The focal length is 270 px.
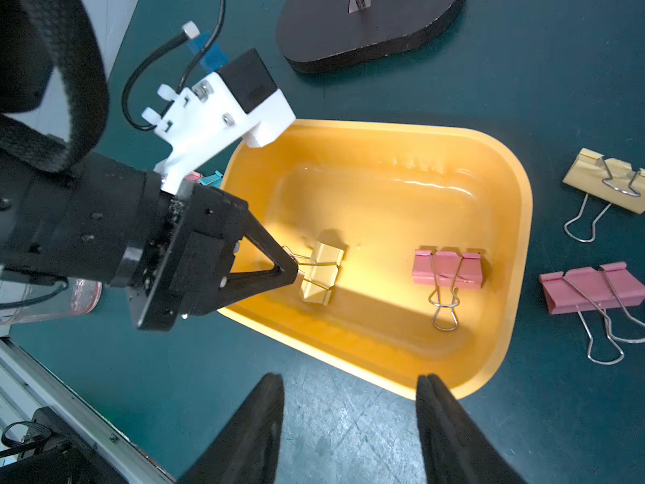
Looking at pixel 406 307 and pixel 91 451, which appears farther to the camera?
pixel 91 451

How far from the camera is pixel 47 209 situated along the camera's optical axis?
12.1cm

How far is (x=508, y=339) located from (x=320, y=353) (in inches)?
4.54

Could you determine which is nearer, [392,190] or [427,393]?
[427,393]

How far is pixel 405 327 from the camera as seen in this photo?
0.23m

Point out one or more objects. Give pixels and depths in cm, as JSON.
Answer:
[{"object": "pink clip", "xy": [448, 270], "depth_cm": 21.3}, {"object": "yellow-orange storage box", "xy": [522, 234], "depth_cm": 15.4}, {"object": "pale yellow clip", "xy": [323, 273], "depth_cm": 26.5}]

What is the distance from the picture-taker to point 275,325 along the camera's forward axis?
0.713 feet

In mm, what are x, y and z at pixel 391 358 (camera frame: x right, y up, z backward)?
(53, -82, -205)

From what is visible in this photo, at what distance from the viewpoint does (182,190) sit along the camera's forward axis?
0.14m

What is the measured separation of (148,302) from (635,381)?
0.30m

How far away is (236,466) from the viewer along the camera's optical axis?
0.07 meters

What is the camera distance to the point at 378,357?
7.97 inches

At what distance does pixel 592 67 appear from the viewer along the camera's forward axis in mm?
214

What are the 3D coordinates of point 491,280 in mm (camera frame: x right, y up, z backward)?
(132, -28, -202)

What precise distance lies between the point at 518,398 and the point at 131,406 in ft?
1.33

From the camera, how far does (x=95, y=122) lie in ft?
0.29

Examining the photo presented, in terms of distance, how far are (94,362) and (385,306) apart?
1.306 feet

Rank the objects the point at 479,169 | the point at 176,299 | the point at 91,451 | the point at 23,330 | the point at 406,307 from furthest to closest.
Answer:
the point at 23,330 > the point at 91,451 > the point at 406,307 > the point at 479,169 > the point at 176,299
